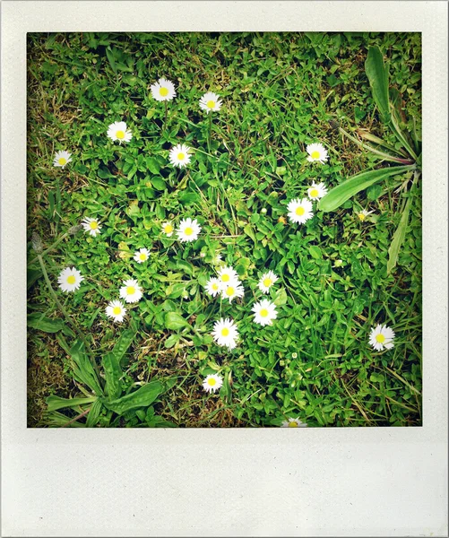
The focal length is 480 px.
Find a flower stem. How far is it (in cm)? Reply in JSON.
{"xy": [67, 316], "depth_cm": 40.7}
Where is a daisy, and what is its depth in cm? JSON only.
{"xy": [225, 333], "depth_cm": 40.5}
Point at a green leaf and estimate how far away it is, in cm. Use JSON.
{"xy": [357, 186], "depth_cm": 40.5}
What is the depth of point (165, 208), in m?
0.41
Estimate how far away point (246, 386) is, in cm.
40.5
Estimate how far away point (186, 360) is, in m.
0.41
